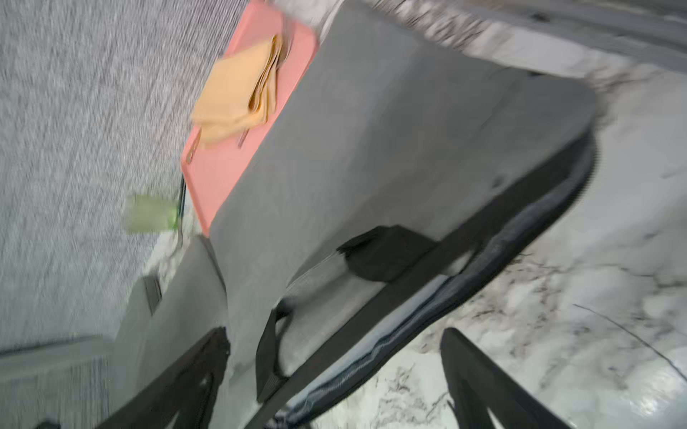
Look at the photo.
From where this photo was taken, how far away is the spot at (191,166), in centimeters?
~57.2 cm
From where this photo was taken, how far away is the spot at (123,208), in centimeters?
~57.7 cm
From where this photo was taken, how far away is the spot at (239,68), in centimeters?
~43.6 cm
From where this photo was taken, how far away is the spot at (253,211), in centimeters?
~35.1 cm
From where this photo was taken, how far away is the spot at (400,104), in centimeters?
~21.4 cm
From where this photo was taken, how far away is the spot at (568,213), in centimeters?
~16.9 cm
